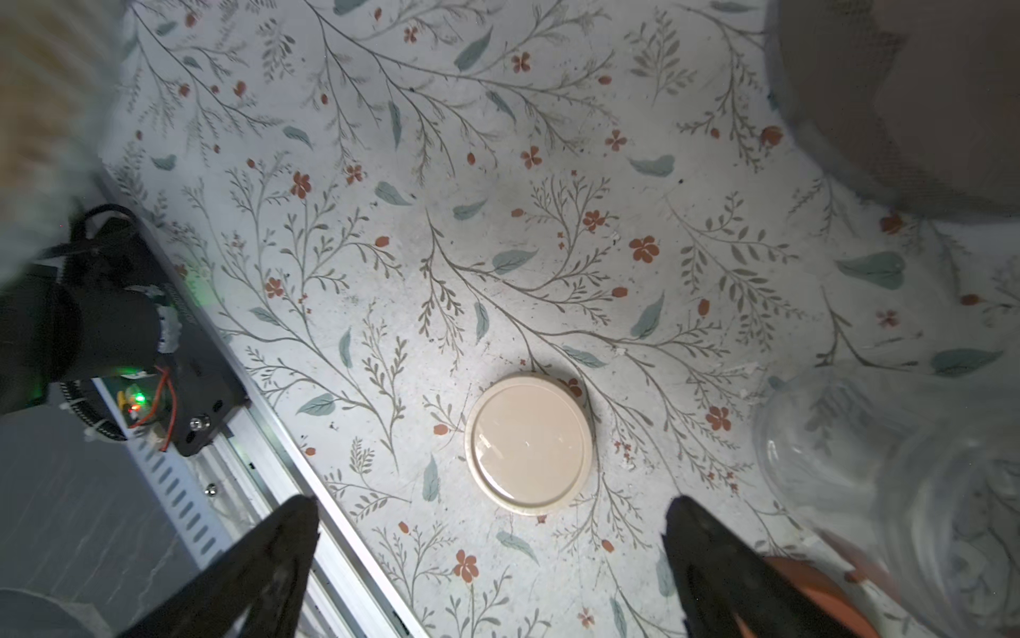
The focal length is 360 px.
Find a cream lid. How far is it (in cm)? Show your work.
Pixel: (529, 450)
Endpoints: (469, 466), (587, 422)
Size in pixels = √((587 − 469)² + (466 − 422)²) = 126 px
Real size ≈ 7.7 cm
Depth = focal length × real size ÷ size in pixels = 360 × 7.7 ÷ 126 = 22.0 cm
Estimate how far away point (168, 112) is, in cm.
31.0
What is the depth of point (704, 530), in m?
0.082
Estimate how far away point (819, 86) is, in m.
0.183
